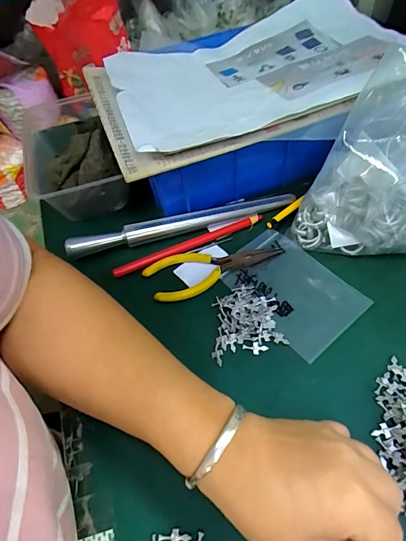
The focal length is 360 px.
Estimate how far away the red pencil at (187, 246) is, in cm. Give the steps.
Edge pixels: (113, 274), (261, 217)
True size parallel to the image plane ≈ 16.3 cm
Size in the image = √((261 - 113)² + (274 - 217)²) = 159 px
Distance = focal length · true size / size in the image = 360 · 16.3 / 159 = 36.9 cm
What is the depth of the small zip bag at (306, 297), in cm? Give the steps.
Edge pixels: (248, 243), (342, 334)
True size parallel to the image plane ≈ 12.1 cm
Size in the image = √((342 - 248)² + (334 - 243)²) = 131 px
Distance = focal length · true size / size in the image = 360 · 12.1 / 131 = 33.3 cm
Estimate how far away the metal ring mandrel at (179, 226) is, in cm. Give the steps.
Edge pixels: (65, 249), (292, 201)
True size parallel to the image plane ≈ 24.5 cm
Size in the image = √((292 - 65)² + (249 - 201)²) = 232 px
Distance = focal length · true size / size in the image = 360 · 24.5 / 232 = 38.0 cm
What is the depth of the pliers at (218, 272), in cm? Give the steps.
Edge pixels: (154, 299), (281, 247)
True size parallel to the image plane ≈ 13.4 cm
Size in the image = √((281 - 154)² + (299 - 247)²) = 137 px
Distance = focal length · true size / size in the image = 360 · 13.4 / 137 = 35.2 cm
